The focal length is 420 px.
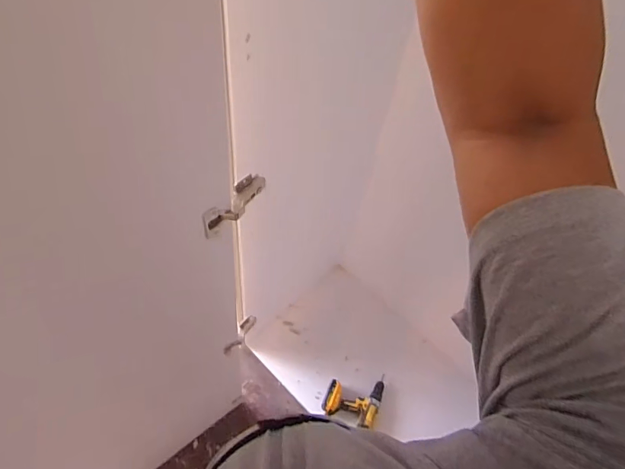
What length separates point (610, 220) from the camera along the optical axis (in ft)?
0.729

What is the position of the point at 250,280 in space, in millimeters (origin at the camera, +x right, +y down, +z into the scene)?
(-272, 203, 1866)

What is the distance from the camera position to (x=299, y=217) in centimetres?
190.8

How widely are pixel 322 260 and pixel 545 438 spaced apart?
5.575 feet

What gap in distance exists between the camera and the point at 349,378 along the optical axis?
1773 mm

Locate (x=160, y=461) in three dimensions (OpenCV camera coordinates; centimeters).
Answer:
(-59.3, 88.2, 164.2)

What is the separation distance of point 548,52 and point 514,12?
2.6 centimetres

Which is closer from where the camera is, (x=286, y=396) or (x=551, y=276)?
(x=551, y=276)

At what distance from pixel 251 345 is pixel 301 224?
22.37 inches

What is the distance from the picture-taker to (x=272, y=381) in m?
1.773

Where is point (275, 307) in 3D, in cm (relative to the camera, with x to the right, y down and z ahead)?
(-16.6, 32.5, 187.3)

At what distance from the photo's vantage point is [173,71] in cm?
121.5

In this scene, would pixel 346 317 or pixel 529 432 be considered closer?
pixel 529 432

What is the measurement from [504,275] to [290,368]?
64.42 inches

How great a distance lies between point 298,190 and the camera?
1.891 metres

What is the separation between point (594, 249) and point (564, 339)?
4.7cm

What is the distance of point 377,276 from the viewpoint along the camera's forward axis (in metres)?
1.837

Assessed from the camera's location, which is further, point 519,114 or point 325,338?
point 325,338

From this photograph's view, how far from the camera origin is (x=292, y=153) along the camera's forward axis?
6.090 ft

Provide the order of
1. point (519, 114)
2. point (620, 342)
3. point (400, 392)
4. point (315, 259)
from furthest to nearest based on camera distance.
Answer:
point (315, 259)
point (400, 392)
point (519, 114)
point (620, 342)

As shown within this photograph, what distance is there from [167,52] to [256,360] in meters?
1.225

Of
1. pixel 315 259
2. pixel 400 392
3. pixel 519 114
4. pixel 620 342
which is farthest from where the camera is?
pixel 315 259

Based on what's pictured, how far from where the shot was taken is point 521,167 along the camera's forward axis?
245 mm
